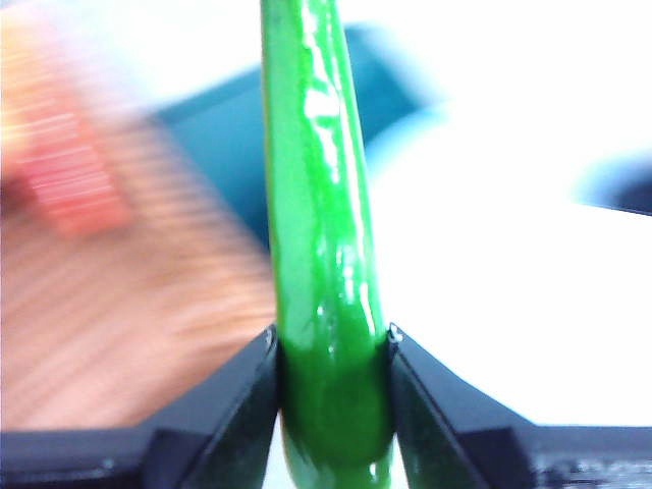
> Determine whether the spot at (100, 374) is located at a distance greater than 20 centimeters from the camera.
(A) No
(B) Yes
B
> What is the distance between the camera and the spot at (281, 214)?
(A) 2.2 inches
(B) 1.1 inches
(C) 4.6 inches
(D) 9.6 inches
C
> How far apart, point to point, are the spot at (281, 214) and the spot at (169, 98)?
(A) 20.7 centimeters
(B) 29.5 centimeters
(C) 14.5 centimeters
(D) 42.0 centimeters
B
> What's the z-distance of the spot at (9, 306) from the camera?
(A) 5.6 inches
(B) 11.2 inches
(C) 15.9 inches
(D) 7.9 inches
B
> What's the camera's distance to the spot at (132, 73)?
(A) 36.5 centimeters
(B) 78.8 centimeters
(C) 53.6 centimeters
A
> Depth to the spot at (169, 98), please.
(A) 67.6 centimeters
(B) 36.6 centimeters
B
